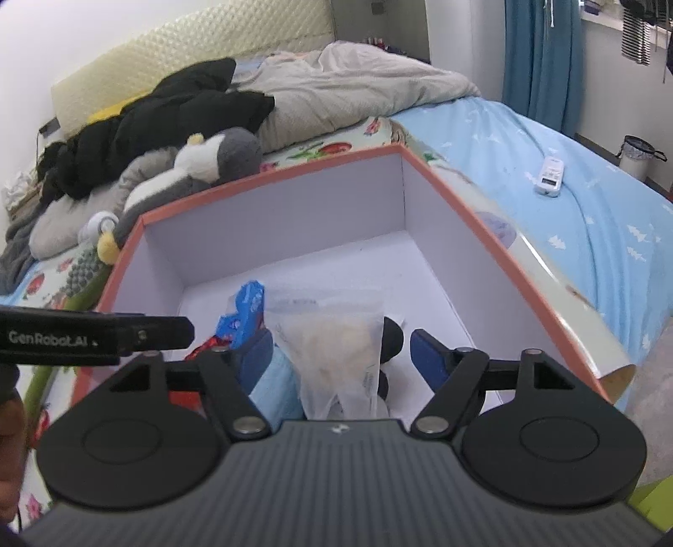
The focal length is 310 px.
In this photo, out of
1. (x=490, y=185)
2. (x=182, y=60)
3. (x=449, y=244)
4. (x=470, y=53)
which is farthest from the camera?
(x=470, y=53)

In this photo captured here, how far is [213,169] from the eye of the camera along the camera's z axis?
434 mm

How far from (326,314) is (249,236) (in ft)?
0.62

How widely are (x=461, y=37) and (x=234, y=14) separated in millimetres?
1401

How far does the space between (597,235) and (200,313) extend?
520mm

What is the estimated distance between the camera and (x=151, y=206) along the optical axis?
37.1 centimetres

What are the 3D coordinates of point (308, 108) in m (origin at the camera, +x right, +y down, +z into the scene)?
(-0.072, -0.334, 0.631)

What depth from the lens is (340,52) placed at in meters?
1.02

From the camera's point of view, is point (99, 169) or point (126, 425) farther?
point (99, 169)

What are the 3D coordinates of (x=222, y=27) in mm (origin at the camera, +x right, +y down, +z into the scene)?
(-695, -1352, 1348)

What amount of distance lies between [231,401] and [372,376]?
0.423ft

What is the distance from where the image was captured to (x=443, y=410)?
6.1cm

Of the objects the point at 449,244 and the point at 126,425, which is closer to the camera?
the point at 126,425

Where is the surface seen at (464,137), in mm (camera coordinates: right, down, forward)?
(252, -252, 572)

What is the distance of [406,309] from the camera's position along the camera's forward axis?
1.001 feet

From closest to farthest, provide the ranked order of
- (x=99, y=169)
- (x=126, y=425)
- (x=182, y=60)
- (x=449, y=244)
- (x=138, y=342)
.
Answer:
(x=126, y=425)
(x=138, y=342)
(x=449, y=244)
(x=99, y=169)
(x=182, y=60)

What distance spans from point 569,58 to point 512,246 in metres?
2.15

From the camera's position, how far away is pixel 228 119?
0.53 m

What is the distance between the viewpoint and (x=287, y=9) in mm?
1415

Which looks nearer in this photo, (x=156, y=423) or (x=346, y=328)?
(x=156, y=423)

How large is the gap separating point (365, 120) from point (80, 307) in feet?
2.29

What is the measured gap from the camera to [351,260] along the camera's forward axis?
1.210 ft

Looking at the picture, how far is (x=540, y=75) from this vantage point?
1.53 metres
